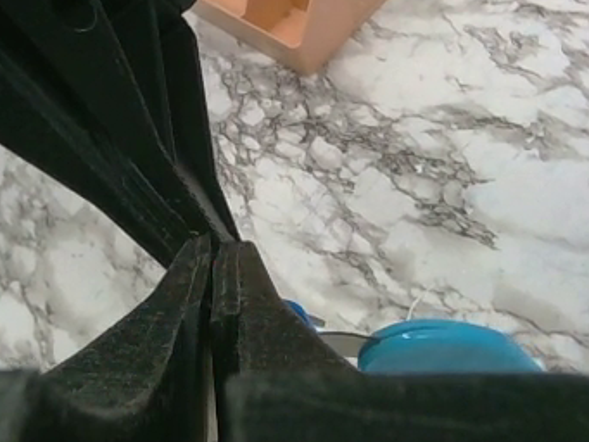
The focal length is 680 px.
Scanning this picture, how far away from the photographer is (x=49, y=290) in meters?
0.62

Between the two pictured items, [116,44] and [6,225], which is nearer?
[116,44]

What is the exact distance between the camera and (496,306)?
0.48 metres

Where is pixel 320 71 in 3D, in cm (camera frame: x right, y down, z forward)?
(2.4, -14.2, 64.0)

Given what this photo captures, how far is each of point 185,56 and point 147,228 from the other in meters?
0.06

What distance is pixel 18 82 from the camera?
13.8 centimetres

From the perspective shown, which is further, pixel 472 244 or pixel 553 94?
pixel 553 94

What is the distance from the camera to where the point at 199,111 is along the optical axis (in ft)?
0.62

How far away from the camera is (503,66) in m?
0.58

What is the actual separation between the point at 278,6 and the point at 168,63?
1.691 ft

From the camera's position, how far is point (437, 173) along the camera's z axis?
54.7 centimetres

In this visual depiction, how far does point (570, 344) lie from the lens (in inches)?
18.00

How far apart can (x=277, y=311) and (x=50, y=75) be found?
0.08 m

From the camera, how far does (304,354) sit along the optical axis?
8.5 cm

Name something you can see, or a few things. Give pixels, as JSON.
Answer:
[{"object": "strap", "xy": [444, 346]}]

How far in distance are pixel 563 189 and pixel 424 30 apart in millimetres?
206

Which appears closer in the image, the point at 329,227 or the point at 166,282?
the point at 166,282

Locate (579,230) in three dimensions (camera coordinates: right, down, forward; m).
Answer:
(0.199, 0.006, 0.490)
